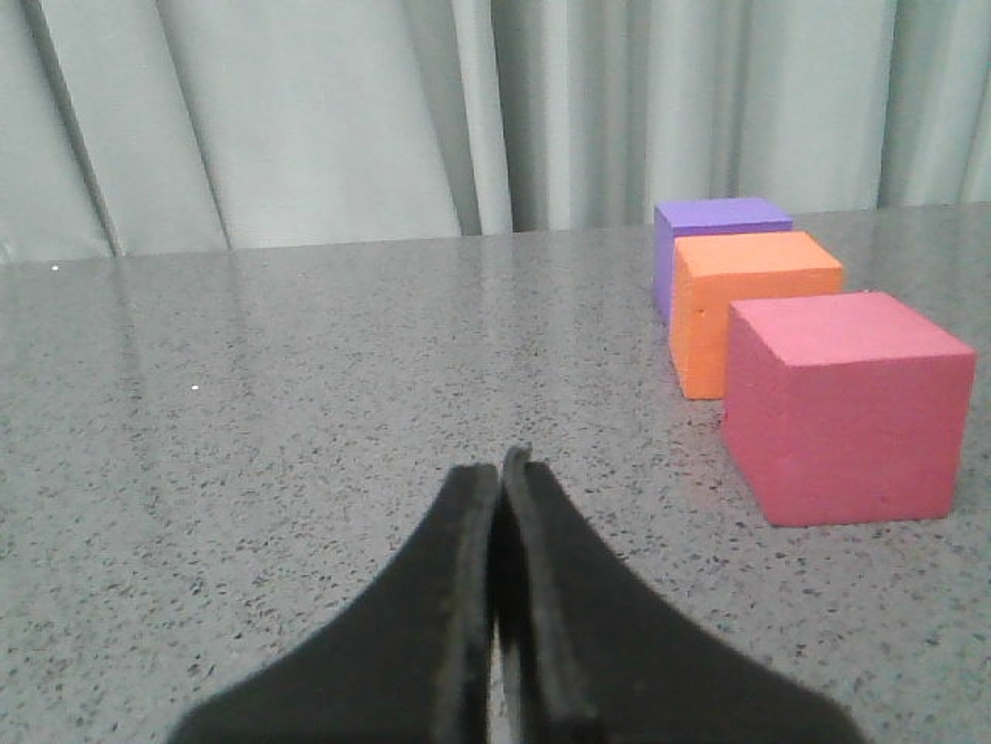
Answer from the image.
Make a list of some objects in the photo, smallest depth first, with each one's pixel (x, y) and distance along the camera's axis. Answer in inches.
1. red block: [840, 408]; 9.3 in
2. orange block: [711, 273]; 12.6 in
3. purple block: [739, 214]; 16.1 in
4. white curtain: [127, 127]; 23.5 in

